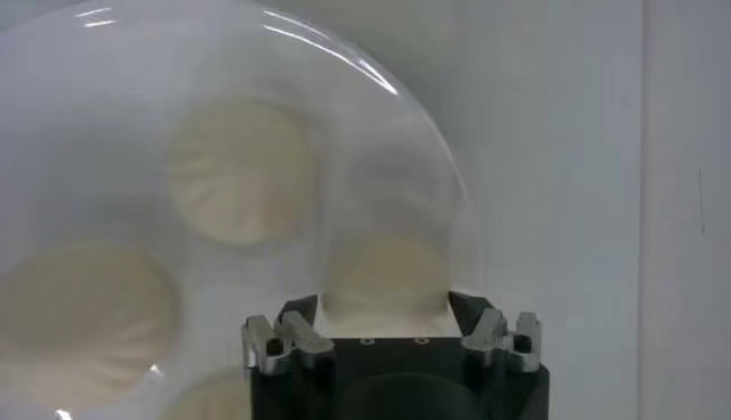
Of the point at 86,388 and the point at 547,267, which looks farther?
the point at 547,267

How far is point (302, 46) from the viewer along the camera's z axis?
212 millimetres

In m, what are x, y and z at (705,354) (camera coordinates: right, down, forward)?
(0.310, 0.126, 0.343)

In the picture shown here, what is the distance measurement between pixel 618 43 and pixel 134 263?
0.392m

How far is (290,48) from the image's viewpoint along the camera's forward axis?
0.212 m

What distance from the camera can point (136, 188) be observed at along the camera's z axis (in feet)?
0.663

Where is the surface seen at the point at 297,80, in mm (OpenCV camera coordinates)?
(-41, -79, 218)

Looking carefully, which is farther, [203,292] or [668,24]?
[668,24]

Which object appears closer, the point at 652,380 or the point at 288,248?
the point at 288,248

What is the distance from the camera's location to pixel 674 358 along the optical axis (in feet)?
1.083

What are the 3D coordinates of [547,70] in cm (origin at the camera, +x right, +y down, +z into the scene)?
(13.9, -11.4, 29.1)

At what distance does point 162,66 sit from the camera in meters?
0.196

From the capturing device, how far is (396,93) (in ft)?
0.747

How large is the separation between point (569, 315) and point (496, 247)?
0.309 ft

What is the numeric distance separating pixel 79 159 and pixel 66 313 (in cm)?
8.0

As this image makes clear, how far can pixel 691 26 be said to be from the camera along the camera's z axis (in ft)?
1.074

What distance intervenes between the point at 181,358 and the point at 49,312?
0.224 feet

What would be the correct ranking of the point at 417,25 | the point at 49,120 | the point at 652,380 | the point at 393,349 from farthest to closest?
1. the point at 652,380
2. the point at 417,25
3. the point at 49,120
4. the point at 393,349

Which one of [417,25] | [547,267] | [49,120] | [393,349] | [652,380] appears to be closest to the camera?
[393,349]

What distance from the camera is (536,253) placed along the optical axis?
292mm

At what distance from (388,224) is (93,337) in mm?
176

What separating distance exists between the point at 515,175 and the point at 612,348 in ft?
0.596

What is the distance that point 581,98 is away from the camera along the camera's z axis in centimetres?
30.2
